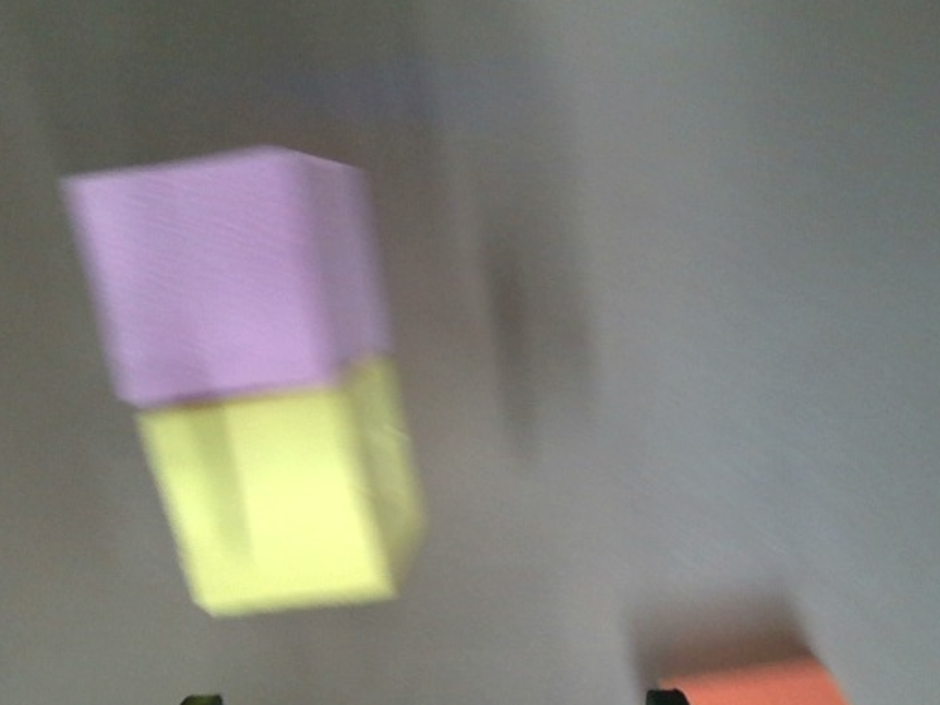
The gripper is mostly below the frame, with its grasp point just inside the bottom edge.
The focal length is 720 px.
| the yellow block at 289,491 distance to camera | 20.1 cm. |
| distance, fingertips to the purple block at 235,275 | 11.7 cm. |
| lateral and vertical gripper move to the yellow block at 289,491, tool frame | Left by 4.4 cm, up by 4.1 cm. |
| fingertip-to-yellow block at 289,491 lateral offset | Left by 4.4 cm. |
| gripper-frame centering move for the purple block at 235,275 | Left by 5.3 cm, up by 9.9 cm. |
